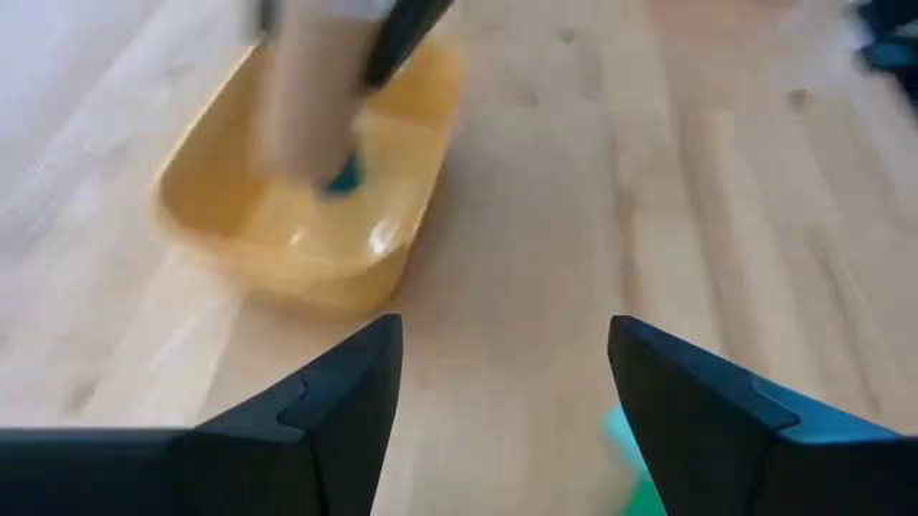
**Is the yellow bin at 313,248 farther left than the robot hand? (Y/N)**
Y

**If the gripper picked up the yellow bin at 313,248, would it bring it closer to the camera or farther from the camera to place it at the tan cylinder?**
Closer

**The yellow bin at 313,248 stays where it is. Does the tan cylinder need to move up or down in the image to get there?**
Down

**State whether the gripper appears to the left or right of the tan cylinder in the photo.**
Right

